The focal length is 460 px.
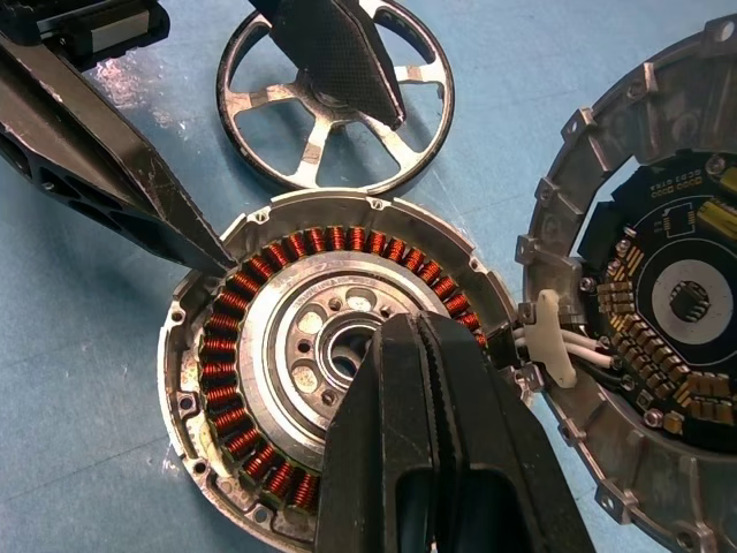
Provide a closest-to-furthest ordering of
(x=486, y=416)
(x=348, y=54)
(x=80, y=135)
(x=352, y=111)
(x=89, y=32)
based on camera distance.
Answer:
1. (x=486, y=416)
2. (x=80, y=135)
3. (x=89, y=32)
4. (x=348, y=54)
5. (x=352, y=111)

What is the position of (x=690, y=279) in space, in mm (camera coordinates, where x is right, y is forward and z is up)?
(62, 85, 0)

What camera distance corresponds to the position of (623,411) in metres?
0.10

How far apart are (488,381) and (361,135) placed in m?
0.14

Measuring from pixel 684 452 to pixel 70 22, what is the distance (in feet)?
0.55

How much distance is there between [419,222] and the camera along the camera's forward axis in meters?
0.14

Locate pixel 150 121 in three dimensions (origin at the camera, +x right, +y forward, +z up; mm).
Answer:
(-83, 176, 61)

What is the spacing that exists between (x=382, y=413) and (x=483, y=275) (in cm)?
8.1

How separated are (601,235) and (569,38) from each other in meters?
0.23

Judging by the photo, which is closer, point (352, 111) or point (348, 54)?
point (348, 54)

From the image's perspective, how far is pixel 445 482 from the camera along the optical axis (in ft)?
0.20

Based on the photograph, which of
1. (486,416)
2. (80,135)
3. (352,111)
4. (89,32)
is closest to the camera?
(486,416)

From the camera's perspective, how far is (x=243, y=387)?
0.11 meters

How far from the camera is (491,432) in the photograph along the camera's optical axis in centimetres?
6.3

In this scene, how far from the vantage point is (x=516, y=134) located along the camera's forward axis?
225 millimetres

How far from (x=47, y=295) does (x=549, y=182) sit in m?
0.15

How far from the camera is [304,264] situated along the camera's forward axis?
0.424 ft

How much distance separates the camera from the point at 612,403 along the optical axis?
99mm

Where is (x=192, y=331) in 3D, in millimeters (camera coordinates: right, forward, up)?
(-43, 116, -14)

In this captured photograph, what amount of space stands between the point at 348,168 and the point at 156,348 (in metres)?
0.10

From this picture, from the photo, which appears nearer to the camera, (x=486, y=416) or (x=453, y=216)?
(x=486, y=416)

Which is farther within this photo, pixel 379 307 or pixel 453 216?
pixel 453 216

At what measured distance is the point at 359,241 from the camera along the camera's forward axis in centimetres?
13.8
